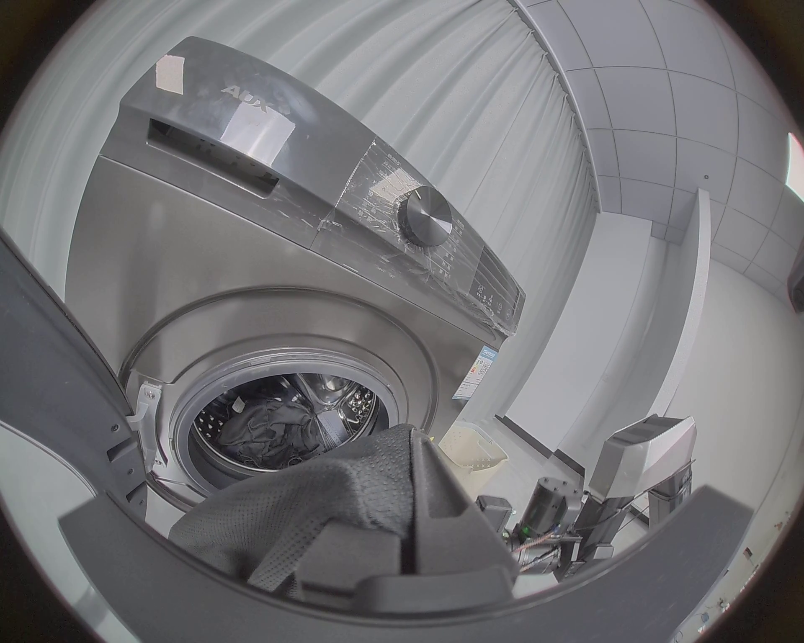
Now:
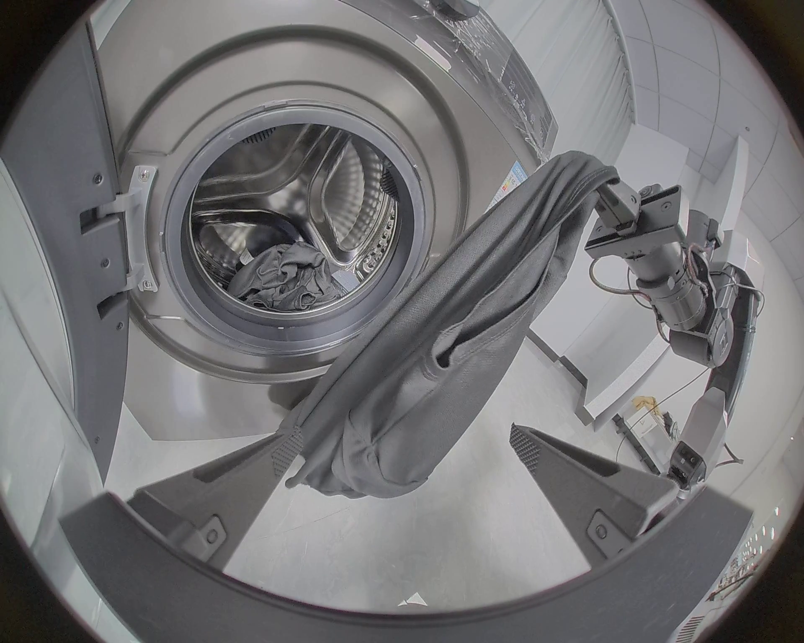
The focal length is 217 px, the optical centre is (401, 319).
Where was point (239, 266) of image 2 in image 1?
[232, 413]
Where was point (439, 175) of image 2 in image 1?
[410, 380]
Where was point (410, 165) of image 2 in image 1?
[382, 384]
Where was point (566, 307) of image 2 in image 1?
[554, 402]
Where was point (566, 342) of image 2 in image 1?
[558, 436]
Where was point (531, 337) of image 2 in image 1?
[522, 435]
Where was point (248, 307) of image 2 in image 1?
[239, 466]
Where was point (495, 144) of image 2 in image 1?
[462, 343]
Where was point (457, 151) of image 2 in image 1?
[426, 360]
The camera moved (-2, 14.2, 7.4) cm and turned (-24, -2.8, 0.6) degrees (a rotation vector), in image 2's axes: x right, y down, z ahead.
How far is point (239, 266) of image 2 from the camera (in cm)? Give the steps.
Same point in image 1: (232, 413)
Lens distortion: too large to triangulate
Depth ≈ 40.3 cm
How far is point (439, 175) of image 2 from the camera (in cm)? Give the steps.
Same point in image 1: (410, 380)
Lens distortion: too large to triangulate
Depth ≈ 24.7 cm
